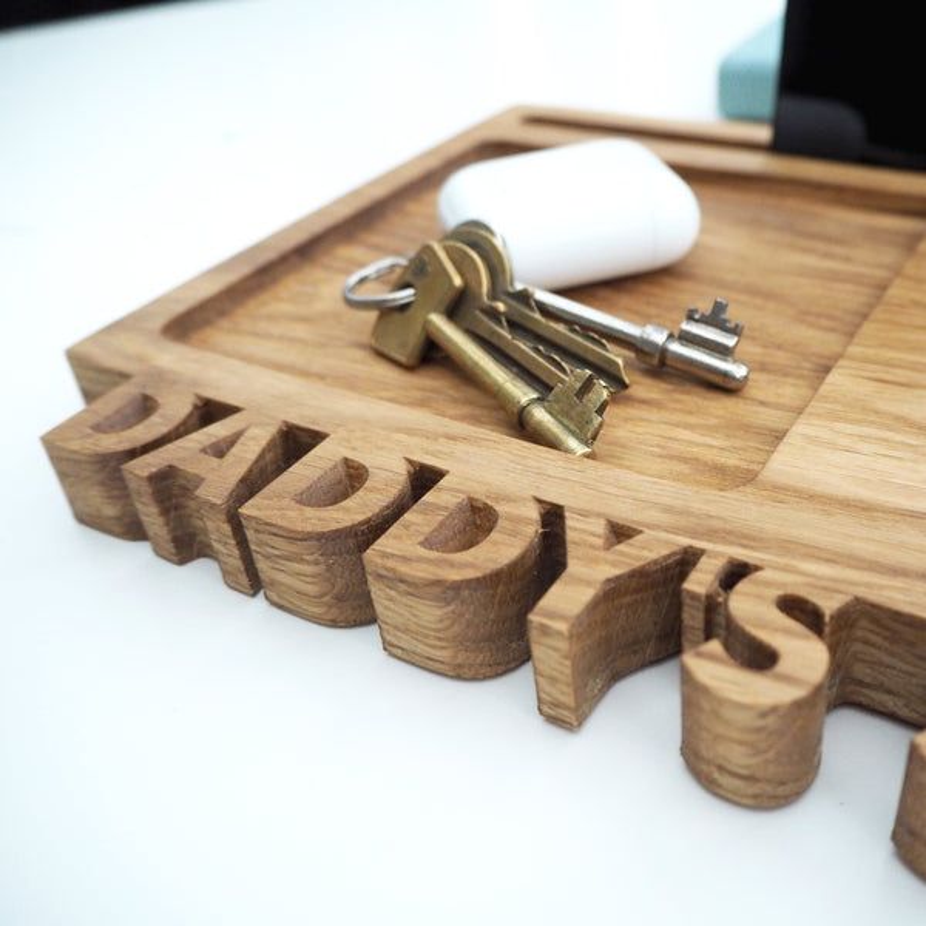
1. Measure the silver key at (645,340) to the bunch of keys at (530,337), straight line. Tell me briefly.
Looks like 0.9 inches.
2. need width of the carved wooden letter at (760,692)
Tell me briefly.
I'd estimate 0.8 inches.
3. Guess the length of the carved wooden letter at (760,692). Tell me briefly.
1.3 inches.
4. From the image, estimate how long the bunch of keys at (530,337) really is. Tell me briefly.
Roughly 3.0 inches.
5. Could you estimate how far the silver key at (645,340) is from the camera? Tell me briefly.
That's 12.3 inches.
